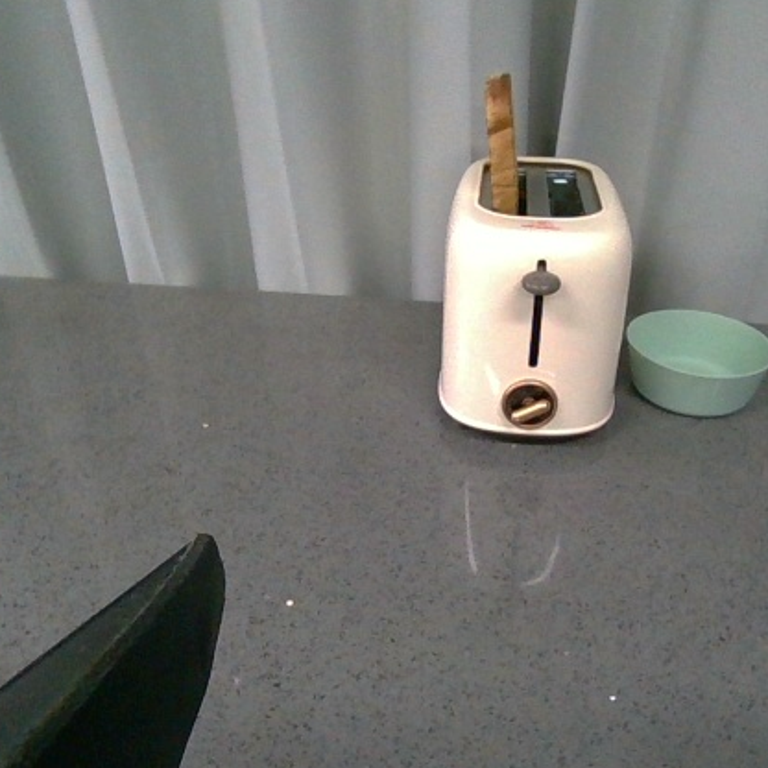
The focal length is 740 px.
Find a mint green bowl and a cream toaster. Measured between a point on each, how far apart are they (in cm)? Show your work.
Mint green bowl: pixel (700, 381), depth ≈ 56.8 cm
Cream toaster: pixel (538, 279), depth ≈ 46.1 cm
Gap across the image ≈ 15.1 cm
Depth gap = 56.8 - 46.1 = 10.7 cm
Total distance = sqrt(gap across the image^2 + depth gap^2) = sqrt(15.1^2 + 10.7^2) = 18.5 cm
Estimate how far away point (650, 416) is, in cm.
59.9
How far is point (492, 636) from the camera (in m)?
0.40
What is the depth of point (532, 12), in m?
0.63
